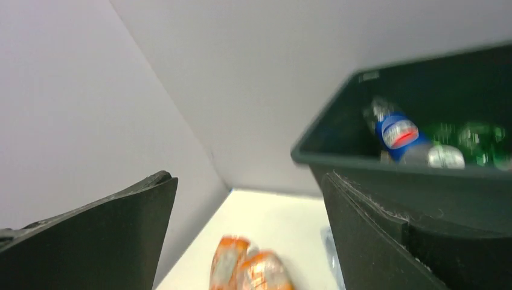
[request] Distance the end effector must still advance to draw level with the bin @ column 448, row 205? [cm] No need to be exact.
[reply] 3 cm from the fingertips.
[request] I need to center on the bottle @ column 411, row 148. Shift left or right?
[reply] Looks like right.
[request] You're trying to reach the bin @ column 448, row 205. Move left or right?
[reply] It's right for the bin @ column 448, row 205.
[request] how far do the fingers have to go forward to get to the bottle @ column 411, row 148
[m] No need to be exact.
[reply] About 0.14 m, forward only.
